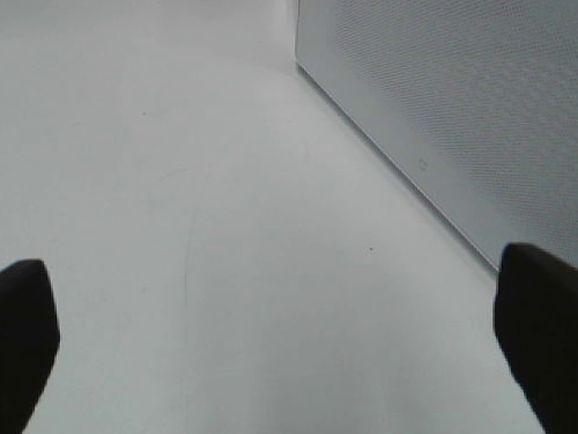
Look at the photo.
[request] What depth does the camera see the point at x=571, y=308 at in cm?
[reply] 9.9 centimeters
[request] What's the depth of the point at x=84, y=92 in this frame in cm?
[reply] 52.8 centimeters
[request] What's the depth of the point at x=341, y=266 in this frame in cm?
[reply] 42.3 centimeters
